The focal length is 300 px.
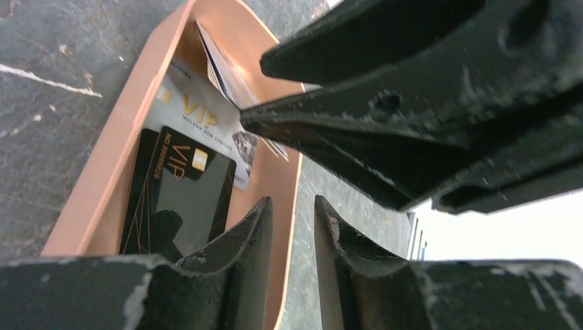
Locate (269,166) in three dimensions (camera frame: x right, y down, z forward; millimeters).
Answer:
(-18, 0, 201)

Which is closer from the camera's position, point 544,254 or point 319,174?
point 319,174

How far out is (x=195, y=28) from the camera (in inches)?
7.08

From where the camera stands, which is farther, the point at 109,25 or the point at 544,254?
the point at 544,254

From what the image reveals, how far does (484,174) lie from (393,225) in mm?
403

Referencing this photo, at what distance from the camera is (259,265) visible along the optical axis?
3.84 inches

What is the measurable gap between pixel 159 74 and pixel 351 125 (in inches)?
3.20

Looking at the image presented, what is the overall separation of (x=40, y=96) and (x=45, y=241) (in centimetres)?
5.9

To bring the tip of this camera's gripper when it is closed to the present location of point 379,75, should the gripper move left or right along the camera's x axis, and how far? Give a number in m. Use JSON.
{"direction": "right", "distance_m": 0.024}

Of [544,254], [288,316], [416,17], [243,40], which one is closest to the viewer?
[416,17]

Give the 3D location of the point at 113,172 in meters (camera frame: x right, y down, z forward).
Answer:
(-0.061, 0.002, 0.099)

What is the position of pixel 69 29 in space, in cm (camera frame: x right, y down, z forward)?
(-10.4, -6.2, 13.5)

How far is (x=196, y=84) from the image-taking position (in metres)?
0.178

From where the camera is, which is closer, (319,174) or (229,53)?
(229,53)

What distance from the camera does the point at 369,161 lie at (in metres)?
0.108

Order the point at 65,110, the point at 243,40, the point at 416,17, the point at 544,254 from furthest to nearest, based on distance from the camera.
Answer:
the point at 544,254 → the point at 243,40 → the point at 65,110 → the point at 416,17

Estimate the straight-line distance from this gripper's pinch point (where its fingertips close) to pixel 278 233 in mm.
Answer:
31

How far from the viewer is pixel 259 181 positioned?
202mm

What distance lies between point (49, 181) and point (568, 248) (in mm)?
659

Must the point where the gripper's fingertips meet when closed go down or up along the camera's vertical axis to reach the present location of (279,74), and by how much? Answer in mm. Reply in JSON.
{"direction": "up", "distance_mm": 63}

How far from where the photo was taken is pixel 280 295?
0.153 m

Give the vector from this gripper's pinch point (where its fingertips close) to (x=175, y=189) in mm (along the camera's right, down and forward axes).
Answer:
(-61, -6, 6)

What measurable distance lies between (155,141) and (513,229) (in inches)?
22.72

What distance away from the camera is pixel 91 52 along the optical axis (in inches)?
5.54

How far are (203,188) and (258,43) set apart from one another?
3.85 inches

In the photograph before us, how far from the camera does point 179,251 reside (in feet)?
0.498

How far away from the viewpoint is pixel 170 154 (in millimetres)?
155
